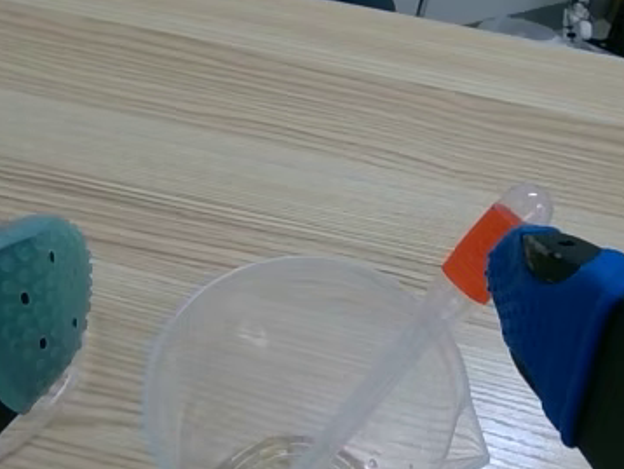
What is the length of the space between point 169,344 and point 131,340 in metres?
0.113

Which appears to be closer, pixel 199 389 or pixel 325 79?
pixel 199 389

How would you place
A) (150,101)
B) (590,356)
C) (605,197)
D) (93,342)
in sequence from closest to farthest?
1. (590,356)
2. (93,342)
3. (605,197)
4. (150,101)

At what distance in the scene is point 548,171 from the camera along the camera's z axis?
35.3cm

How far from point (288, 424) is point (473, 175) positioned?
0.166 meters

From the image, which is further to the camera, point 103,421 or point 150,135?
point 150,135

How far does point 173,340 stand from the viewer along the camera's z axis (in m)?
0.168

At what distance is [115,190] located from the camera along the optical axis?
32.4 cm

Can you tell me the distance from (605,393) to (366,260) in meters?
0.209

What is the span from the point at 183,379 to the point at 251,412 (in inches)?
3.00

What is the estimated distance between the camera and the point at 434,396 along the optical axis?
0.572 ft

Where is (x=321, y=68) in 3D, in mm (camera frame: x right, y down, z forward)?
(6, -96, 398)

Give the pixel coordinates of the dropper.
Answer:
(387, 367)

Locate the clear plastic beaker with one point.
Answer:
(311,464)

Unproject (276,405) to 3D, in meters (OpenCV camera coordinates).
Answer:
(-0.013, 0.064, 0.256)

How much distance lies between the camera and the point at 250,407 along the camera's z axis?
25.6cm

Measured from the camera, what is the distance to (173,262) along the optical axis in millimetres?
299

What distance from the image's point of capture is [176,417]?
0.185 metres

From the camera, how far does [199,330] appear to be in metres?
0.180
